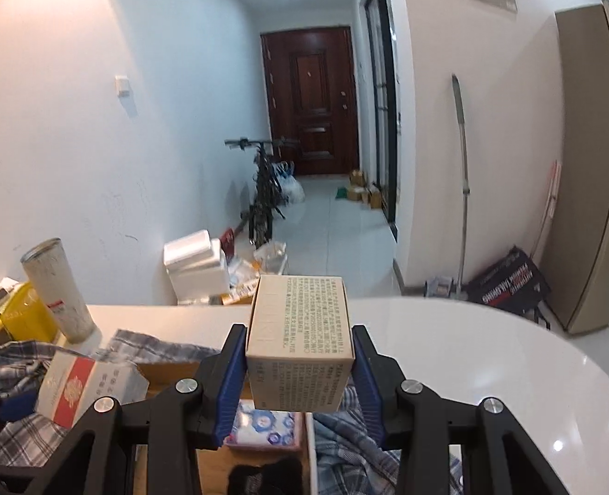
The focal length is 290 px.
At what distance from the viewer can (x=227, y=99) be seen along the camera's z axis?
2.163 metres

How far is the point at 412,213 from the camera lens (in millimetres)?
1348

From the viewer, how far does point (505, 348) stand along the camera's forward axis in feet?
0.979

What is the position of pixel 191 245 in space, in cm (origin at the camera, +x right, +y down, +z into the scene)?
(-54.9, -1.1, 130.9)

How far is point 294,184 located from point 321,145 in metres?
1.210

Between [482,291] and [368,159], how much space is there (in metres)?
2.314

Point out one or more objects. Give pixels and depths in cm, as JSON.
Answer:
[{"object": "blue-patterned pack", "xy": [266, 427], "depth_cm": 21.4}, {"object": "white round table", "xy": [505, 367], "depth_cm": 27.2}, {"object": "small beige printed box", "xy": [299, 343], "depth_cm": 10.4}, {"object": "tall cup", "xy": [60, 290], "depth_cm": 31.3}]

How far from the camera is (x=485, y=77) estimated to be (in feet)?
3.150

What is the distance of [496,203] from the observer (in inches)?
48.10

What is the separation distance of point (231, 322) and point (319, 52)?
12.815 ft

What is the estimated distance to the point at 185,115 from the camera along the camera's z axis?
1524 mm

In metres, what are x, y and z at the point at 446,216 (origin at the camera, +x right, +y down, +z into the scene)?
(0.706, -0.160, 1.292)

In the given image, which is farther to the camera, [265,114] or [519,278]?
[265,114]

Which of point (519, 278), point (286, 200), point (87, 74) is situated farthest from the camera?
point (286, 200)

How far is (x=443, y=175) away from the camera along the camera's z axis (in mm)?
1209

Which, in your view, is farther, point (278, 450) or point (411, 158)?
point (411, 158)

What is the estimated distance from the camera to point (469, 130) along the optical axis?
1.094 metres

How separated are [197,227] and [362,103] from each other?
8.528ft
